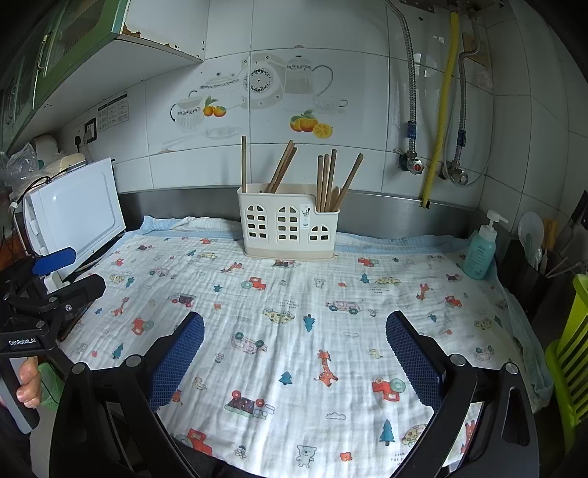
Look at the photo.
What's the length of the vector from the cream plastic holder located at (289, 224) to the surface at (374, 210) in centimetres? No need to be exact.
roughly 24 cm

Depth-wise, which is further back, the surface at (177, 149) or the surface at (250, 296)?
the surface at (177, 149)

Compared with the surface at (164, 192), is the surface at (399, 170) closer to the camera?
yes

